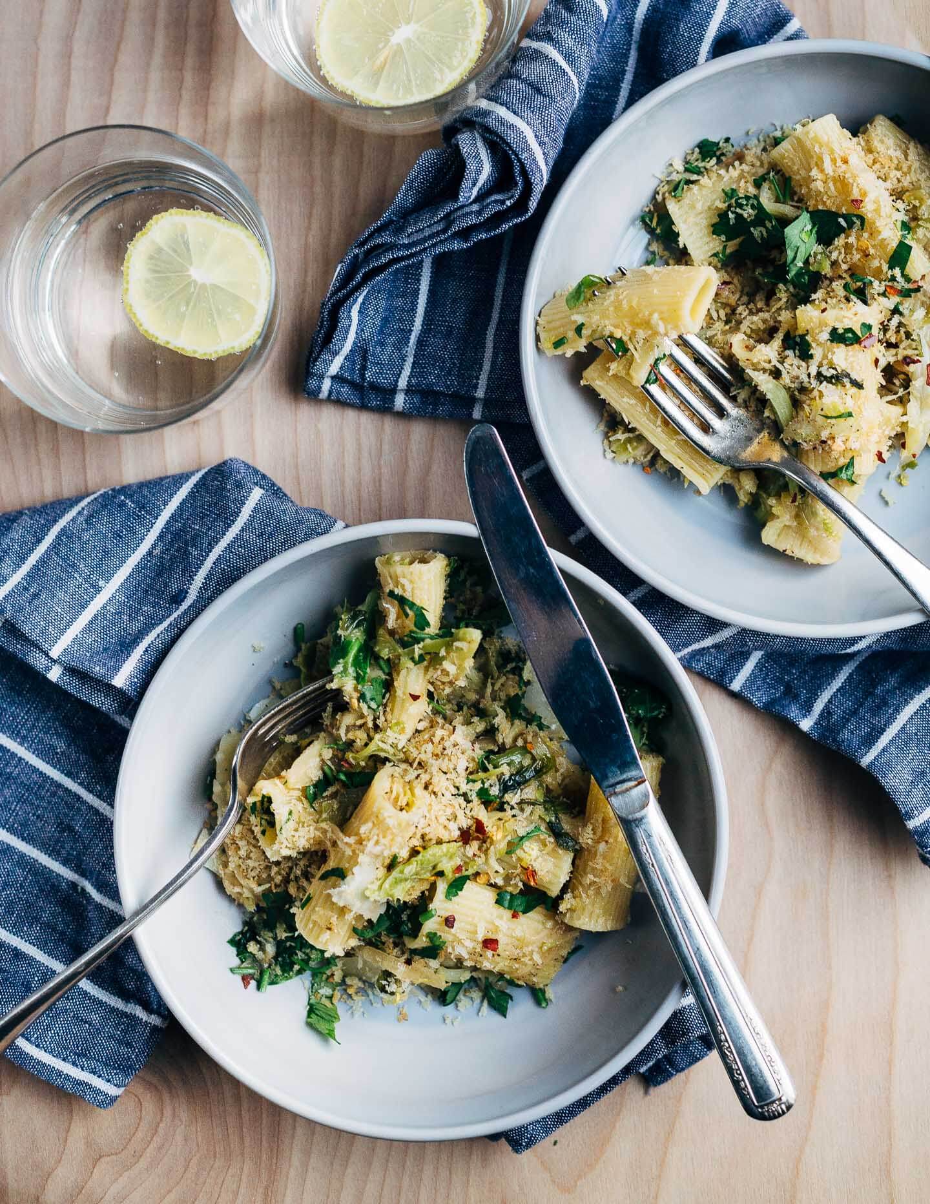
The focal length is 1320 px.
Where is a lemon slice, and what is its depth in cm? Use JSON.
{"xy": [197, 283], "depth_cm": 44.0}
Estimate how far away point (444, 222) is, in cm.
44.0
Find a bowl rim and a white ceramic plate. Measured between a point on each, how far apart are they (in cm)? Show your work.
Bowl rim: at (387, 1126), depth ≈ 42.2 cm
White ceramic plate: at (376, 1042), depth ≈ 44.4 cm
Gap in the image plane ≈ 2.0 cm
Depth gap = 44.4 - 42.2 = 2.2 cm
Distance = sqrt(gap in the image plane^2 + depth gap^2) = sqrt(2.0^2 + 2.2^2) = 3.0 cm
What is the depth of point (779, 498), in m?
0.448
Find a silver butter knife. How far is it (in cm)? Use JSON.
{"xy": [619, 770], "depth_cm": 40.7}
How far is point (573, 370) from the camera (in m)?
0.450
